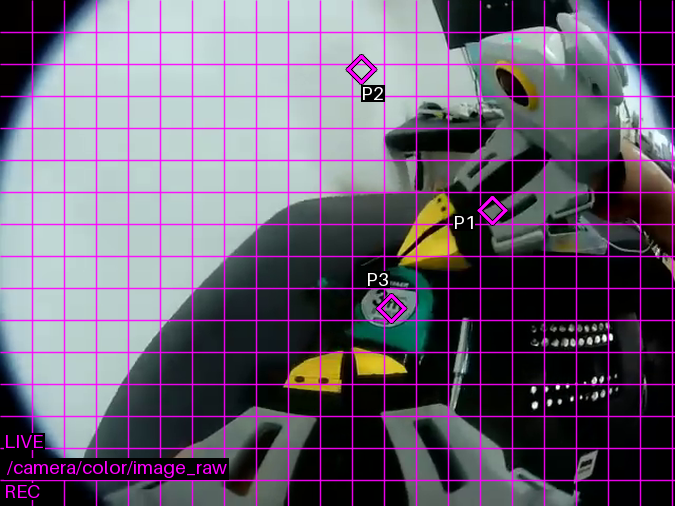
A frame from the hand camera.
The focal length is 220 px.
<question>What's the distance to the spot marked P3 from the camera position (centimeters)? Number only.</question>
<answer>12.6</answer>
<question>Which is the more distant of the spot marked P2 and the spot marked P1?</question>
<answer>spot marked P2</answer>
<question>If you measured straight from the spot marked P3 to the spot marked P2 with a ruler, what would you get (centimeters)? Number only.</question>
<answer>92.3</answer>
